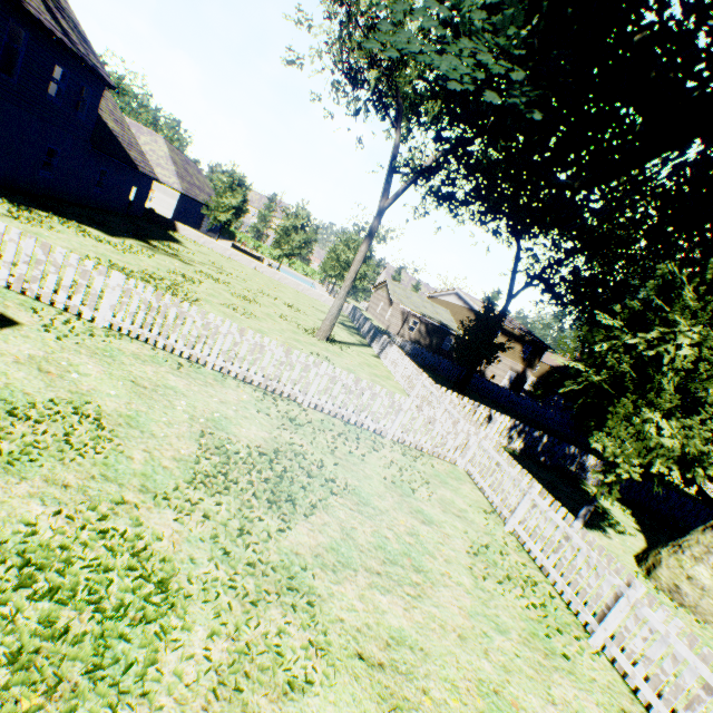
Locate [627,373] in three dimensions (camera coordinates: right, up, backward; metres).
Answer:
(6.46, -0.41, -8.48)

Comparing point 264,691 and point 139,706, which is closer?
point 139,706

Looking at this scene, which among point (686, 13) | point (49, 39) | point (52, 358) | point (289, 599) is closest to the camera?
point (289, 599)

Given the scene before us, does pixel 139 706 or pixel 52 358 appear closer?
pixel 139 706

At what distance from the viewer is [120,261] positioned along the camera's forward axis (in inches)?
551

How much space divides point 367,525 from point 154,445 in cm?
353

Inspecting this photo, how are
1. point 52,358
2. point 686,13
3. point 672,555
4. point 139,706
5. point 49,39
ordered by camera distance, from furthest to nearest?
point 49,39 → point 686,13 → point 672,555 → point 52,358 → point 139,706

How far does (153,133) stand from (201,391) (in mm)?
44502

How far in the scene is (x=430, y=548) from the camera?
6090mm

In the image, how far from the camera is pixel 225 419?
6824 millimetres

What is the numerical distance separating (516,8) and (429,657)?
1552cm

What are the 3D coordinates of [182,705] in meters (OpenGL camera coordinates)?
(-1.33, -2.67, -2.72)

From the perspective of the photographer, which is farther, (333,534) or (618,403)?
(618,403)

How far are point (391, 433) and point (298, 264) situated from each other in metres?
60.2

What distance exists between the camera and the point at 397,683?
3.66 meters

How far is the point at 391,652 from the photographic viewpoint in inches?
156

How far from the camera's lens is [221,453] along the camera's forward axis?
5.74 m

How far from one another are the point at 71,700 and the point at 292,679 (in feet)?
5.53

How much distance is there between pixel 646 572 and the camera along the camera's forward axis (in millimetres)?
9469

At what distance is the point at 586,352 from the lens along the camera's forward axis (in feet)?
32.0

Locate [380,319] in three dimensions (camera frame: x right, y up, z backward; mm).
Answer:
(3105, 4839, -46219)

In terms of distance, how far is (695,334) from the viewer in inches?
311

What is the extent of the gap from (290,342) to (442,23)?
1254 cm
